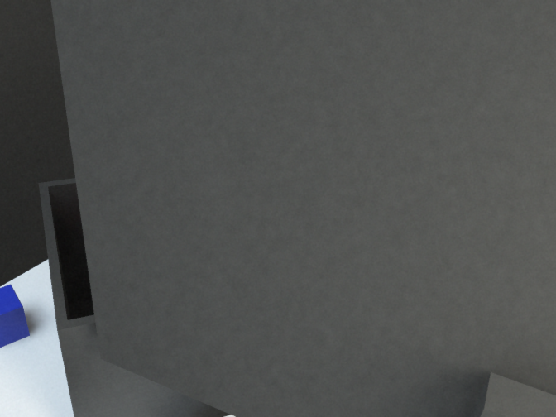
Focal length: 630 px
<question>Say whether the spot at x=40, y=237 sits closer to the lens than the block at x=4, y=315 does.</question>
<answer>no</answer>
<question>Tell which is farther away: the spot at x=103, y=211 or the spot at x=59, y=208.</question>
<answer>the spot at x=59, y=208</answer>
<question>Is the spot at x=141, y=400 in front of the spot at x=201, y=366, as seen from the camera?</question>
<answer>no</answer>
<question>The spot at x=467, y=103 and the spot at x=42, y=204: which one is nearer to the camera?</question>
<answer>the spot at x=467, y=103</answer>
<question>Determine the distance from the block at x=4, y=315 to the spot at x=103, y=211.</question>
<answer>32.4 centimeters</answer>
